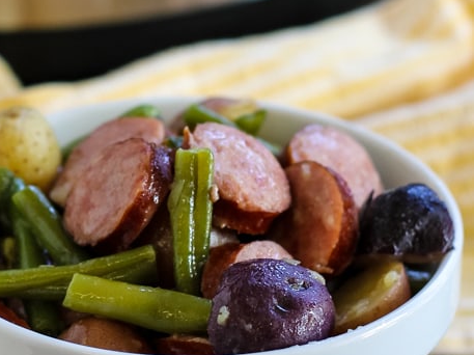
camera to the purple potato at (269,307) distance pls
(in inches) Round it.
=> 19 inches.
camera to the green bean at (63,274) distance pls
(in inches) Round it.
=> 20 inches.
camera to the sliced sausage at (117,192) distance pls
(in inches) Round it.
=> 20 inches.
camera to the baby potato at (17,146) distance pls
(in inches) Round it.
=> 22 inches.
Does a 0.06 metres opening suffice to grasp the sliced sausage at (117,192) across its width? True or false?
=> True.
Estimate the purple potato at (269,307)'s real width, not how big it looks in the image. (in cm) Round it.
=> 3 centimetres.
